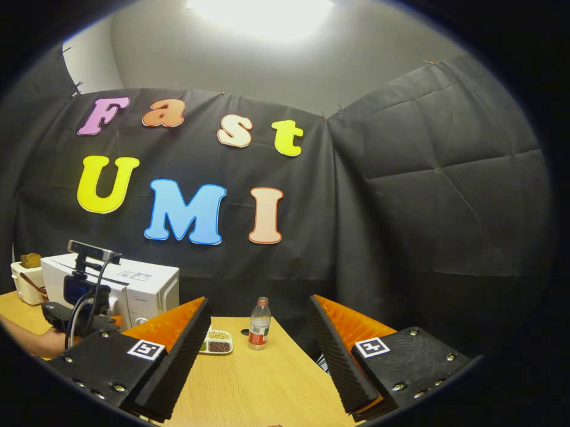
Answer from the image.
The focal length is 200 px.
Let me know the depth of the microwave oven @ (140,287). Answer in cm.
Somewhere near 32.9 cm.
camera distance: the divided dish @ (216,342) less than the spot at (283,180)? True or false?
True.
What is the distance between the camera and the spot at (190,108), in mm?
About 840 mm.
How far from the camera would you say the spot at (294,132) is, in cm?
Roughly 105.4 cm from the viewpoint.
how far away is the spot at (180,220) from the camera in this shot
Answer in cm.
Somewhere near 73.9 cm.
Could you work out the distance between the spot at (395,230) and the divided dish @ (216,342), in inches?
approx 27.9 in
